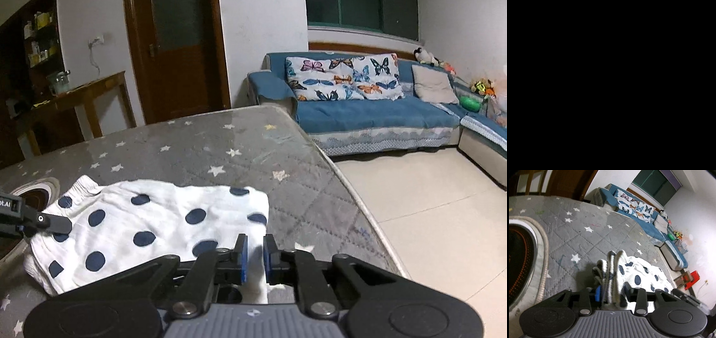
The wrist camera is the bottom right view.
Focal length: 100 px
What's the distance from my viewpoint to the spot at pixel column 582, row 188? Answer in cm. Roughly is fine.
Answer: 152
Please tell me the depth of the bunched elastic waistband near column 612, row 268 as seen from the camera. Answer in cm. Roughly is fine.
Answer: 15
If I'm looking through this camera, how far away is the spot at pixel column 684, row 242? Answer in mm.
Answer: 2291
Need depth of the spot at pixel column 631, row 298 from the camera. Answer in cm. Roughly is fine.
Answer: 10
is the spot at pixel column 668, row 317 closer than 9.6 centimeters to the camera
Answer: Yep
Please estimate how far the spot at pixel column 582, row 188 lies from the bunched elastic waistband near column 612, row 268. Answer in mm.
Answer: 2145
